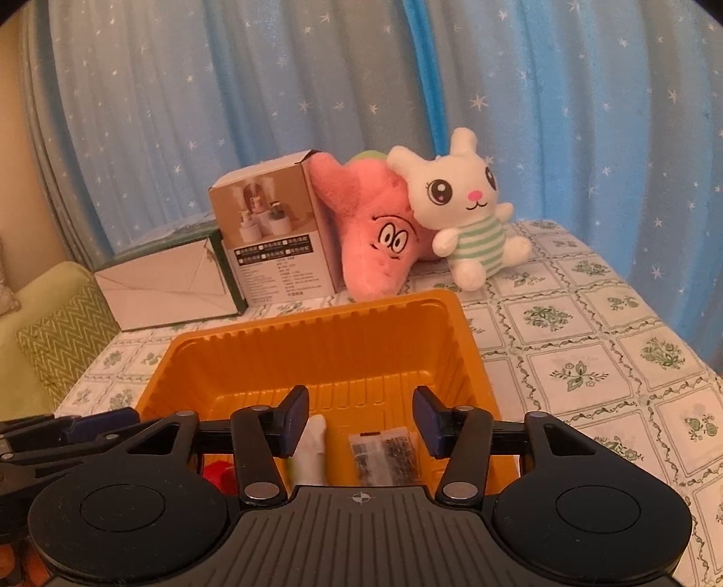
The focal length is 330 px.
(1) Work out how far the green-patterned tablecloth located at (588, 361) is from the orange ribbed plastic tray located at (316, 361). Answer in mm.
Solution: approximately 246 mm
(2) Is the point at (468, 201) more distant from the camera than 450 mm?
Solution: nope
(3) Depth of the green-patterned tablecloth located at (588, 361) from the viewer (mm)?
Solution: approximately 252 mm
(4) Do you think the point at (478, 478) or the orange ribbed plastic tray located at (316, 361) is closer to the camera?
Solution: the point at (478, 478)
